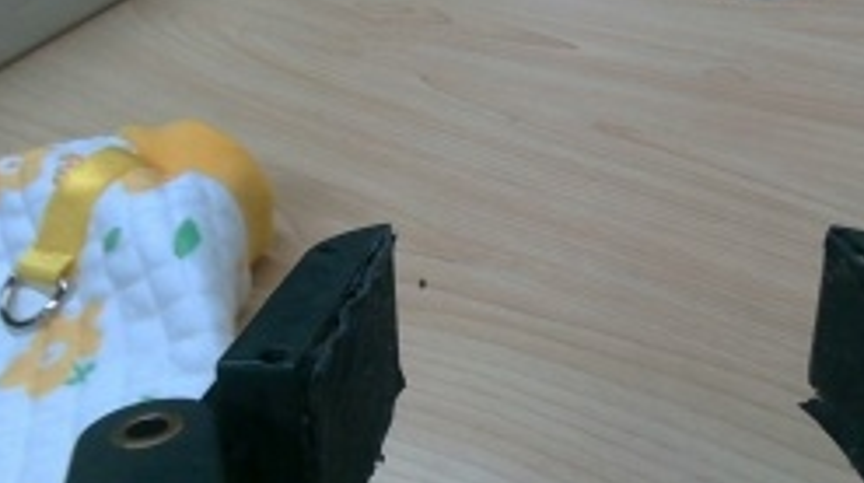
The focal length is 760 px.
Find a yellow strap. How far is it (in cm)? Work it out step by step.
Pixel: (43, 264)
Opposite edges: (30, 281), (115, 148)
Size in pixels = √((115 - 30)² + (281 - 148)²) = 158 px
Physical size ≈ 4.5 cm
Depth = focal length · physical size / size in pixels = 760 · 4.5 / 158 = 21.6 cm
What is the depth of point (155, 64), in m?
0.383
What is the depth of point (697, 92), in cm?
33.4
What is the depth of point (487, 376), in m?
0.235
